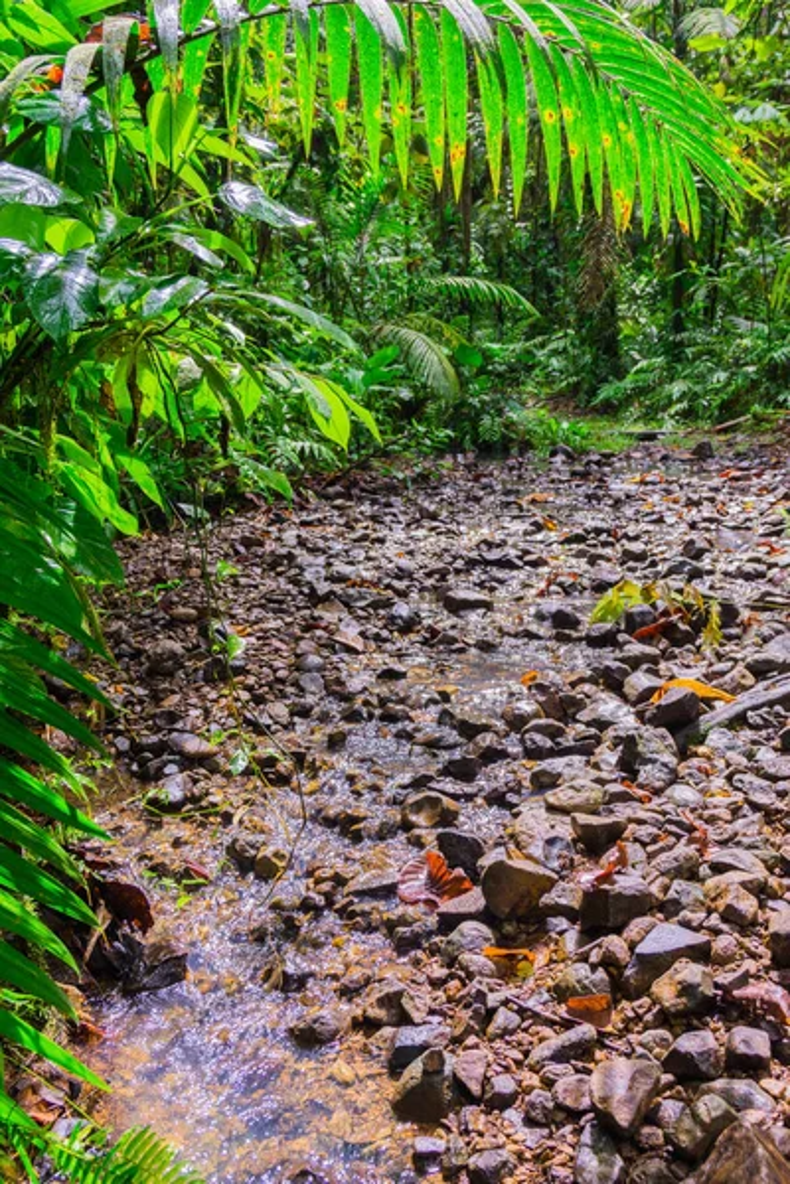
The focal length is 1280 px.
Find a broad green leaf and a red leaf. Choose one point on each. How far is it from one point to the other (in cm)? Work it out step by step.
Broad green leaf: at (455, 97), depth ≈ 185.5 cm
Red leaf: at (431, 881), depth ≈ 285.0 cm
Gap in the image plane ≈ 135.9 cm
Depth gap = 285.0 − 185.5 = 99.5 cm
Straight-line distance = √(gap in the image plane² + depth gap²) = √(135.9² + 99.5²) = 168.4 cm
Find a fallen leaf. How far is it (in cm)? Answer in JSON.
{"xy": [692, 687], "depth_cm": 353.6}
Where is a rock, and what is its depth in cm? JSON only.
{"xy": [625, 1092], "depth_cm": 207.2}
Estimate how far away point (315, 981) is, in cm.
260.4
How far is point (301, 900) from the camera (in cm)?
284.9
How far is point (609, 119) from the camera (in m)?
1.989
